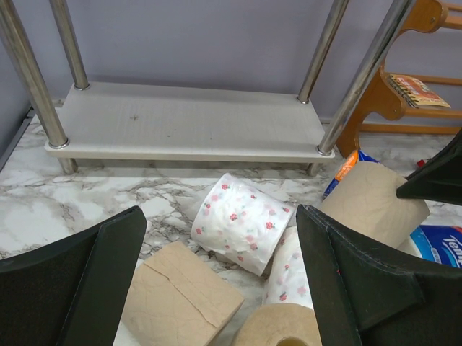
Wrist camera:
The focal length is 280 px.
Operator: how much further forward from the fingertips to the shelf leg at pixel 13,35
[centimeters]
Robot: The along-axis distance from the fingertips to the shelf leg at pixel 13,35 works out to 25.0 cm.
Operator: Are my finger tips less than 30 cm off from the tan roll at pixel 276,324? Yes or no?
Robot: yes
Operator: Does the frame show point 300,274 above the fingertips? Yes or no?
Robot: No.
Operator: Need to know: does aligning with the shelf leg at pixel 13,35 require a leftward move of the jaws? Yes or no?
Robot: yes
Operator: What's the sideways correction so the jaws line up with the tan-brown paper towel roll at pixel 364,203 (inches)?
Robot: Measured left/right from the fingertips, the tan-brown paper towel roll at pixel 364,203 sits 6.8 in to the right.
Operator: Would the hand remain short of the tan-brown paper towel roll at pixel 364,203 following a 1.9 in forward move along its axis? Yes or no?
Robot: yes
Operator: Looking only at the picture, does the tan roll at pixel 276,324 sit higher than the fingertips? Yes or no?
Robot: No.
